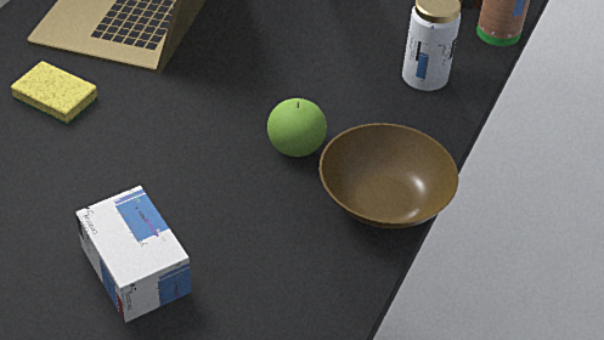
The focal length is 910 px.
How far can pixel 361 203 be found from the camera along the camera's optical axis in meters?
1.221

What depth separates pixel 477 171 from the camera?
2.224 metres

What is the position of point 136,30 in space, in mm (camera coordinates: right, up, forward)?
(-264, 223, 1440)

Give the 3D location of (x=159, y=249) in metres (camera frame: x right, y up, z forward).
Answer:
(-0.167, -0.094, 1.068)

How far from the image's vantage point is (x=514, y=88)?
8.003 ft

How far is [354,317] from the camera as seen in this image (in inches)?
43.39

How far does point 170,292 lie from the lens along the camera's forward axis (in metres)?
1.087

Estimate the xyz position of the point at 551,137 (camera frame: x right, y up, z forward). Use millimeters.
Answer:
(607, 81, 2316)

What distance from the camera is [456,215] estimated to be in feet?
6.975

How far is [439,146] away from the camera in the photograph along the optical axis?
48.47 inches

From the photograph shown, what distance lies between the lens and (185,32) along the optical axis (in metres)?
1.453

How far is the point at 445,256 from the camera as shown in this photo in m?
2.042
